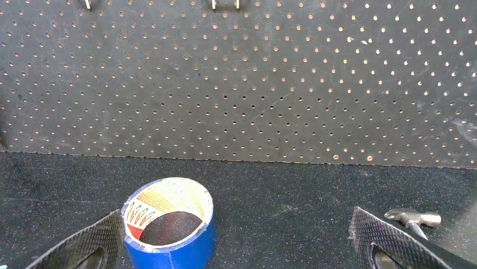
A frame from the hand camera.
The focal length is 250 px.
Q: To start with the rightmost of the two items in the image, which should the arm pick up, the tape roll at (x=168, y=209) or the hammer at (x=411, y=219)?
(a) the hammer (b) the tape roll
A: a
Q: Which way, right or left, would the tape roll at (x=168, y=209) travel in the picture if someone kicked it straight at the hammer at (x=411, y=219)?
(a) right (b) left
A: a
